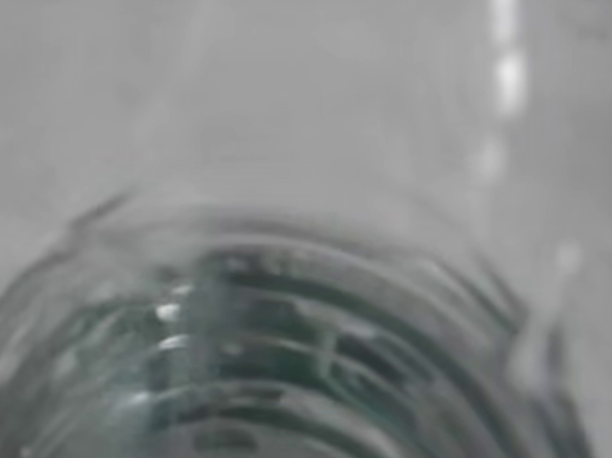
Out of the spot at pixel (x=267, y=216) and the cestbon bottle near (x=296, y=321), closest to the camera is the cestbon bottle near (x=296, y=321).
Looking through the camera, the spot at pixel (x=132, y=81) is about 0.321 metres away.
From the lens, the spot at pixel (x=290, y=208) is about 0.275 metres away.
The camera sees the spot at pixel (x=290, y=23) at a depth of 0.359 metres.
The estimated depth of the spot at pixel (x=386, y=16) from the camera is 0.375 metres.
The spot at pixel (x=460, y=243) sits 0.274 metres from the camera.
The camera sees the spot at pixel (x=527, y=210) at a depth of 0.291 metres.
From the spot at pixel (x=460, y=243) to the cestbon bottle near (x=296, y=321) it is 0.086 metres.
